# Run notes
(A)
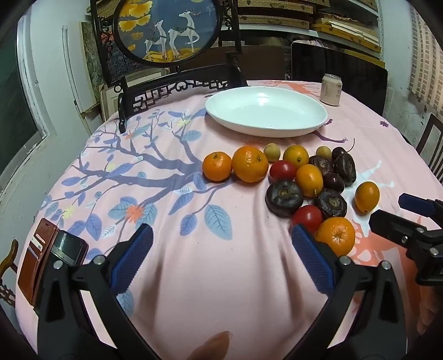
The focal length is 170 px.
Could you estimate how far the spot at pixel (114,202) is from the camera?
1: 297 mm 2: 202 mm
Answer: 2
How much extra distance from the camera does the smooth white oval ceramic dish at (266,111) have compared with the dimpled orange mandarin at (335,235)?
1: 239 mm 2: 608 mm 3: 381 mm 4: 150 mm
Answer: 1
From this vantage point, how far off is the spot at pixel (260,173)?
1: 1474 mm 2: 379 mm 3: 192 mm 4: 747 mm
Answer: 3
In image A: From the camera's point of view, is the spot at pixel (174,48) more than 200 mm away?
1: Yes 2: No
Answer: 1
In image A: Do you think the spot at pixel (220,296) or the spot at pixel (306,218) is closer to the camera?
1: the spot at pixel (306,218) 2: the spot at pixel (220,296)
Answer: 2
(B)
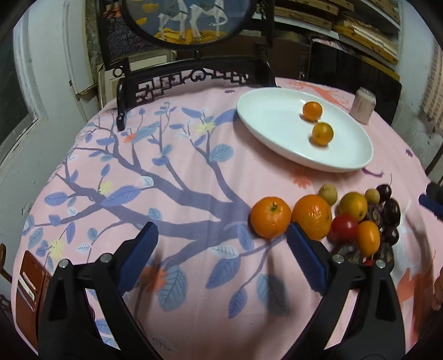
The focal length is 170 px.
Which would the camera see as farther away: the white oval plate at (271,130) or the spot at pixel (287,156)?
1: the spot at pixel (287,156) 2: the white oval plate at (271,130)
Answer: 2
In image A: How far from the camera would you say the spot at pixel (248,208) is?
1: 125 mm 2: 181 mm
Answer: 2
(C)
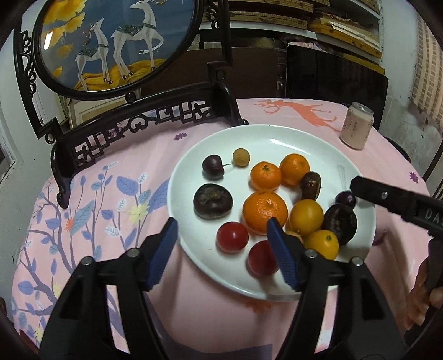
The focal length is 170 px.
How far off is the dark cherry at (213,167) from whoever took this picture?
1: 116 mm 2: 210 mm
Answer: 2
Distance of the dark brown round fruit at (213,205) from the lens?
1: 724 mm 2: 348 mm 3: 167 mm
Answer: 3
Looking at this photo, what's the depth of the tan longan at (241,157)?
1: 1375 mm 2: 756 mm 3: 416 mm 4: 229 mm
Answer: 4
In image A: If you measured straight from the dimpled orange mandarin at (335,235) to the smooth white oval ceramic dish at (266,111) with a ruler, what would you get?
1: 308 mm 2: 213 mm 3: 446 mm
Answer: 1
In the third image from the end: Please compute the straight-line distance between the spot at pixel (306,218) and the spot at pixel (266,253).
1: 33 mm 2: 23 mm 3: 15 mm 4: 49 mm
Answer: 4
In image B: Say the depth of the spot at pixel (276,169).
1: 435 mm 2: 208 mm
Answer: 2
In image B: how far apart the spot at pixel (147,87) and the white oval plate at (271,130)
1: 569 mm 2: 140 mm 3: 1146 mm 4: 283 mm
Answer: 4
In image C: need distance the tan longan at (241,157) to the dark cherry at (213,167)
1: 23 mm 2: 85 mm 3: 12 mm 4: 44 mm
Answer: 4
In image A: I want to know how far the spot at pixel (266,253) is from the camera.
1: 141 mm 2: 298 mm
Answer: 1
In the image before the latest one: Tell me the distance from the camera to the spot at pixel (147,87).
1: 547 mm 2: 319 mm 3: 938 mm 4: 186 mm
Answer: 2
